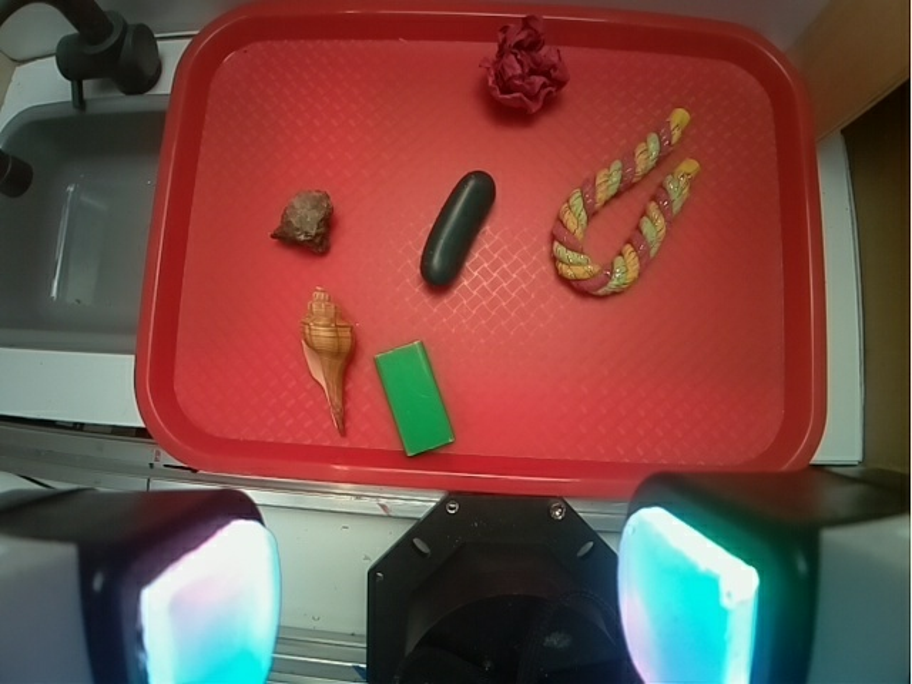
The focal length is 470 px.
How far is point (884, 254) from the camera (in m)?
0.273
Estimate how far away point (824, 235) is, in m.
0.295
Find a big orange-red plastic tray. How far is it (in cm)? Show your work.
Pixel: (577, 395)
Opposite edges: (152, 232), (821, 263)
Size in the image = √((821 − 152)² + (263 − 232)²) = 670 px
Real size ≈ 42.3 cm
Distance = focal length × real size ÷ size in the image = 470 × 42.3 ÷ 670 = 29.7 cm
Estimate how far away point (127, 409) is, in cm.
29.9
